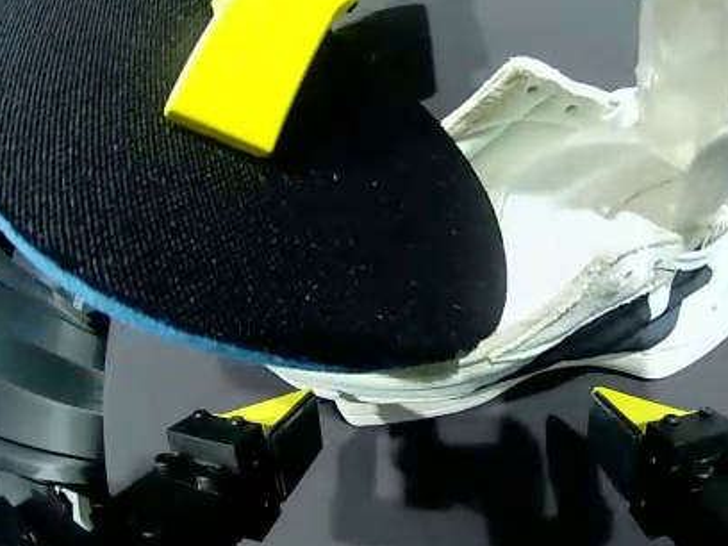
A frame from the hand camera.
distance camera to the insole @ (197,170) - 5.2 cm.
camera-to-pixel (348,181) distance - 7.5 cm.
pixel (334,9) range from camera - 6.2 cm.
